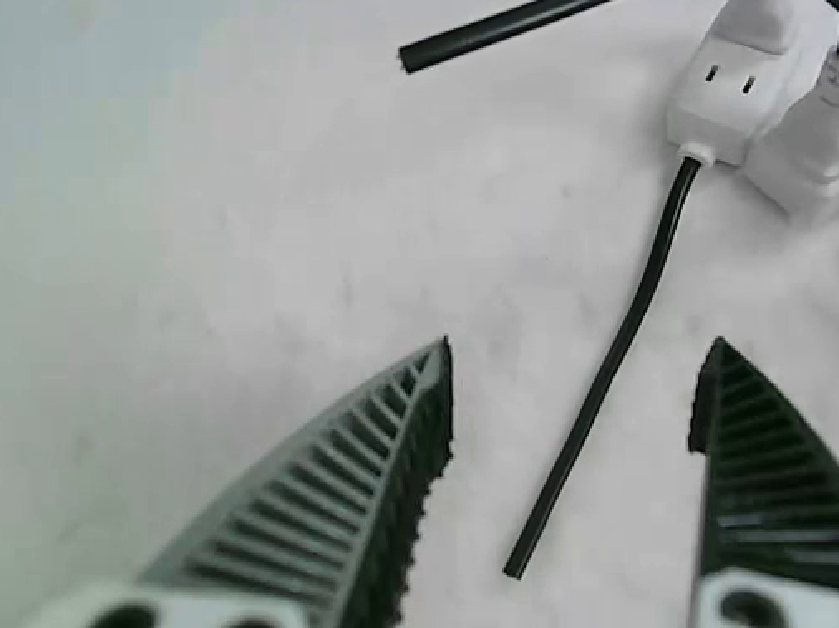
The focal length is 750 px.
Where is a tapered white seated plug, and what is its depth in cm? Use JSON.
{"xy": [816, 131], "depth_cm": 21.1}
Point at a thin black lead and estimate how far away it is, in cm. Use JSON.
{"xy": [625, 332], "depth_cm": 22.3}
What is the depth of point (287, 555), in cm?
8.3
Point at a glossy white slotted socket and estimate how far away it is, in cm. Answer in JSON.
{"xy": [728, 82], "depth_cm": 24.3}
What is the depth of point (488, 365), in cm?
22.5
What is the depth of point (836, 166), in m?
0.216
